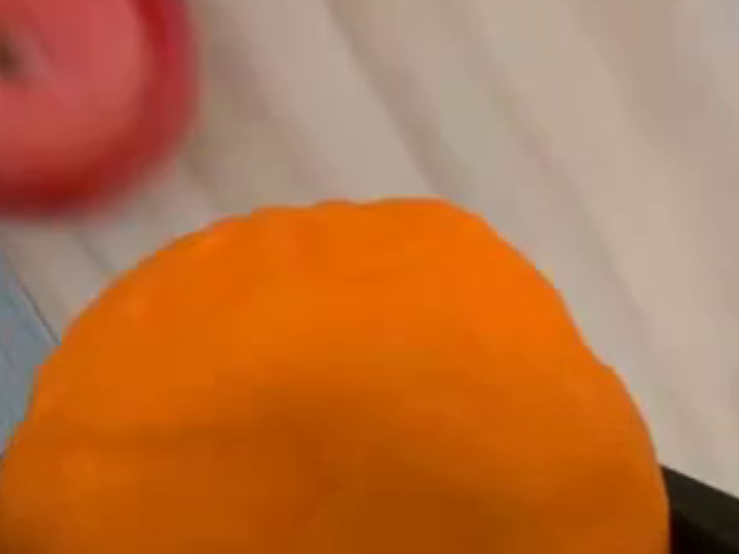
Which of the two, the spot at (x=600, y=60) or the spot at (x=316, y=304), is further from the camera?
the spot at (x=600, y=60)
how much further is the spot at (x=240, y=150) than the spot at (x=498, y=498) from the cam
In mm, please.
150 mm
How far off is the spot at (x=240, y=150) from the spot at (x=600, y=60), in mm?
107 mm
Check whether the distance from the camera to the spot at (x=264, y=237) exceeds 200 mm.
no
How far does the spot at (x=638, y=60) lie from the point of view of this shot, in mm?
240 mm
